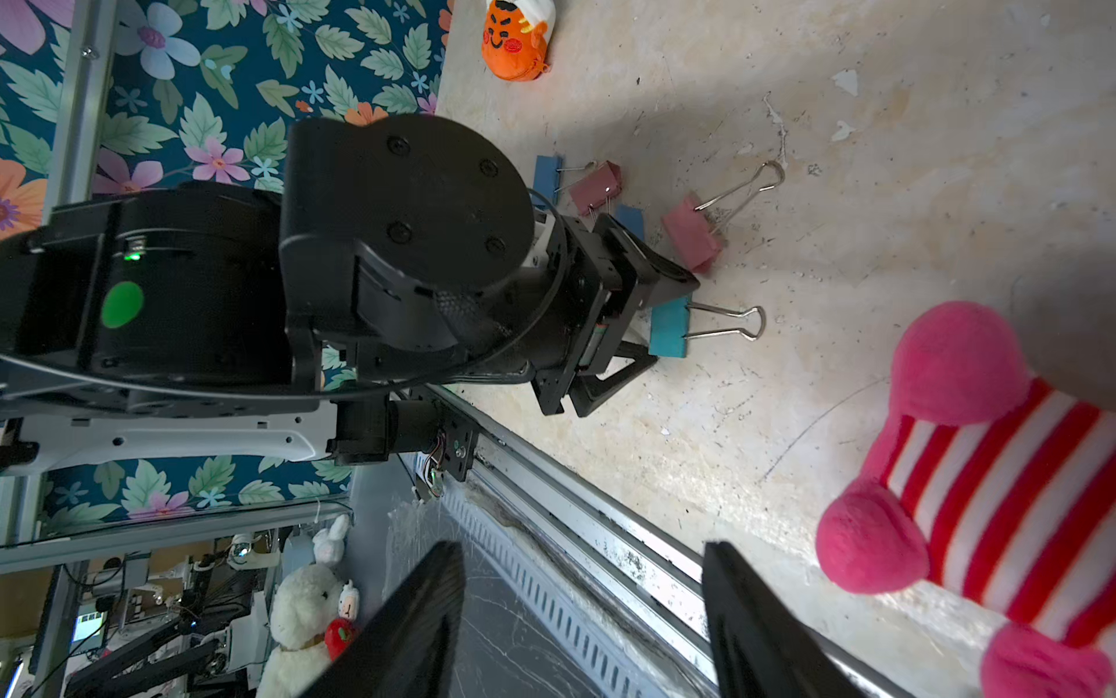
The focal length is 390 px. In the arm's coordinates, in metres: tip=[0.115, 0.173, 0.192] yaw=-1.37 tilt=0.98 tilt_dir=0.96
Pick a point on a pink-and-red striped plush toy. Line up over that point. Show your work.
Pink-and-red striped plush toy: pixel (989, 483)
Going straight down, the gripper lands at: (811, 482)
Offset right in the picture ≈ 0.072 m
Offset up in the picture ≈ 0.013 m
Picture right, in the arm's axes = (cos(yaw), sin(yaw)) = (cos(-1.37), sin(-1.37)) = (0.199, -0.980)
Picture up, in the arm's axes = (-sin(yaw), cos(yaw)) = (0.980, 0.199)
Move = offset right × picture right + offset up × picture up = 0.072 × (0.199, -0.980) + 0.013 × (0.980, 0.199) = (0.027, -0.068) m
Target = tip + move = (0.115, 0.173) + (0.027, -0.068) = (0.142, 0.105) m
Length of the move = √(0.027² + (-0.068)²) = 0.073 m
Lined up before moving (within 0.02 m)? 0.073 ≥ 0.02, so no
